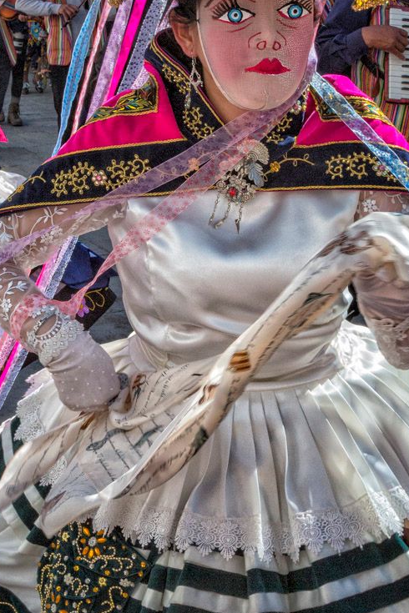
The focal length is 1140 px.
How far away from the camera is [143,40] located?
112 inches

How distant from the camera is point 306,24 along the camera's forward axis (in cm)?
229

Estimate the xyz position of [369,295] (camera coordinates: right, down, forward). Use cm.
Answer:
(28, -2, 198)

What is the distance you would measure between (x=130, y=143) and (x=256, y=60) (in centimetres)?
31

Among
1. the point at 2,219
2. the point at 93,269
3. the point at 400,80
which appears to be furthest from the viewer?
the point at 400,80

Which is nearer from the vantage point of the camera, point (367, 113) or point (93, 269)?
point (367, 113)

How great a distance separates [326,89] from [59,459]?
978 mm

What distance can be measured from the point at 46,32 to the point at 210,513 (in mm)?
10290

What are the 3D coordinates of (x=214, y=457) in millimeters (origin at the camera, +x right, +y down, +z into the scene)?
(19, 283, 2145)

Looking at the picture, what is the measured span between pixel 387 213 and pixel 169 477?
57cm

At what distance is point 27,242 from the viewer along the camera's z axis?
2.44 m

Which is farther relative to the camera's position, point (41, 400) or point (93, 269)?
point (93, 269)

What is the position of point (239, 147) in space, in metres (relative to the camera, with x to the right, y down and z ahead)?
(0.07, -0.32, 2.30)

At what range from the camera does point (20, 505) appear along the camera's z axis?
234cm

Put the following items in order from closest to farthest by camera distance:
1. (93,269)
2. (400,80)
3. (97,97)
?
1. (97,97)
2. (93,269)
3. (400,80)

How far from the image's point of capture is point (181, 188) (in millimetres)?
2296

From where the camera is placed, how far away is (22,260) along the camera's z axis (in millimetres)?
2495

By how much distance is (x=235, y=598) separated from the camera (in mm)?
2003

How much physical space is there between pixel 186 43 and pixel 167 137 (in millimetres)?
205

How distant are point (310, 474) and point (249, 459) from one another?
0.11 metres

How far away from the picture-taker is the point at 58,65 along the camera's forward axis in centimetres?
1084

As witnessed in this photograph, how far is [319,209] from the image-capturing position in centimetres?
234

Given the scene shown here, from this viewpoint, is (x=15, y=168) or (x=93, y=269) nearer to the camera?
(x=93, y=269)
